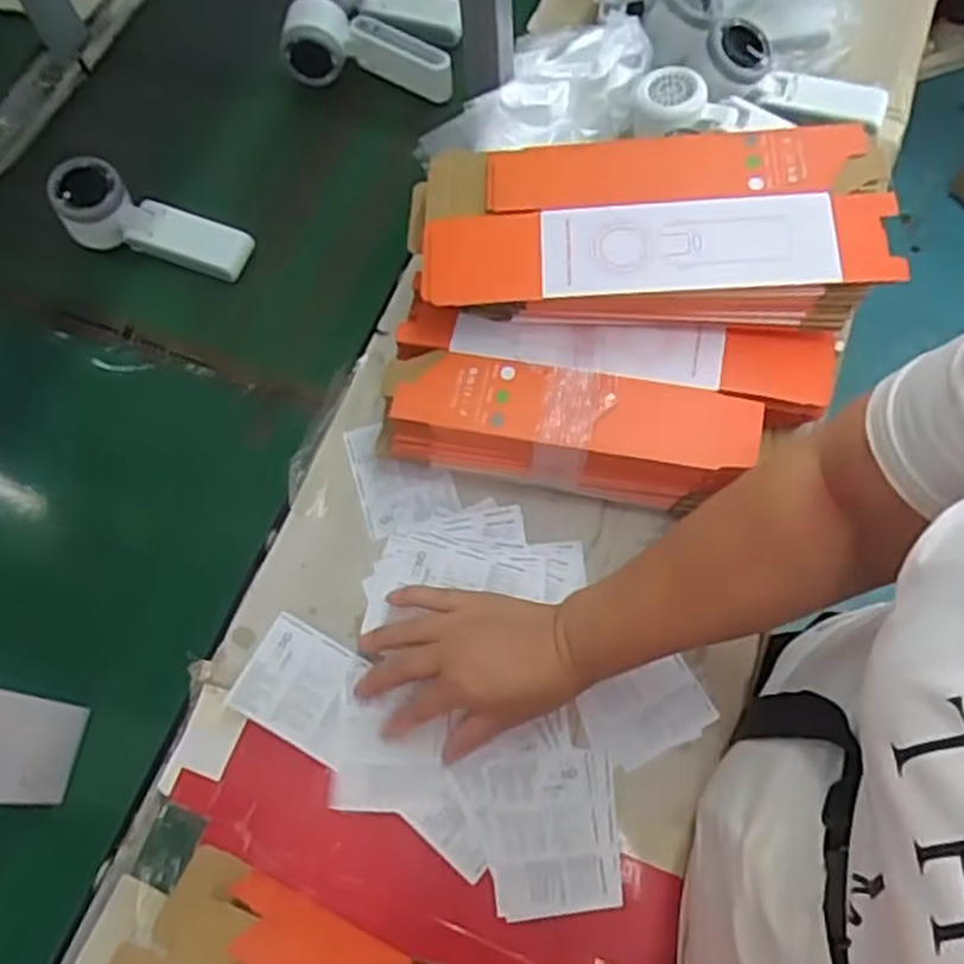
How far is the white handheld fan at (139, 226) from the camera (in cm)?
69.7
